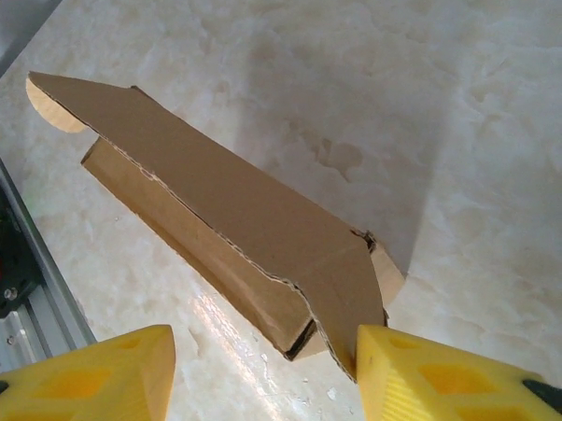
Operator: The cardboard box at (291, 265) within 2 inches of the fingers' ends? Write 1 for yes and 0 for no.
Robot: 1
